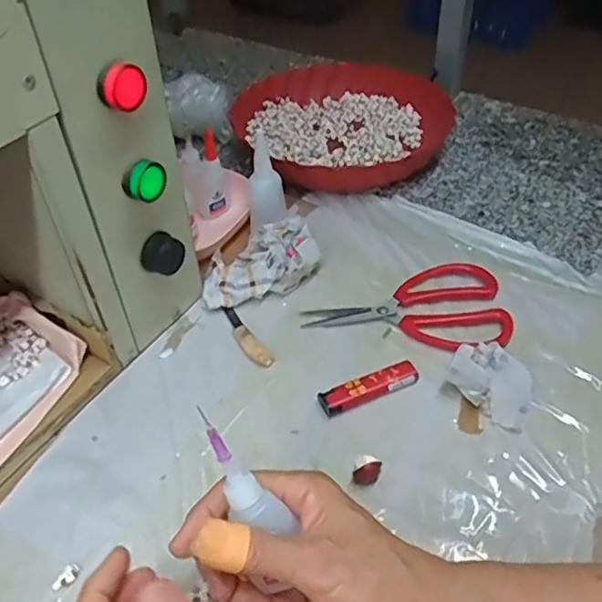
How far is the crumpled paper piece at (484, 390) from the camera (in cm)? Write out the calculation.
Endpoints: (457, 349), (527, 411)
Real size ≈ 6.6 cm
Size in pixels = √((527 − 457)² + (411 − 349)²) = 94 px
Focal length ≈ 620 px
Distance = focal length × real size ÷ size in pixels = 620 × 6.6 ÷ 94 = 43.5 cm
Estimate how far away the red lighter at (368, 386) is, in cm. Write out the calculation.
Endpoints: (321, 407), (416, 369)
Real size ≈ 7.5 cm
Size in pixels = √((416 − 321)² + (407 − 369)²) = 102 px
Distance = focal length × real size ÷ size in pixels = 620 × 7.5 ÷ 102 = 45.6 cm
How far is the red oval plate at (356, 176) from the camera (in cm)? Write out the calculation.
Endpoints: (229, 118), (455, 118)
Real size ≈ 25.9 cm
Size in pixels = 455 − 229 = 226 px
Distance = focal length × real size ÷ size in pixels = 620 × 25.9 ÷ 226 = 71.1 cm
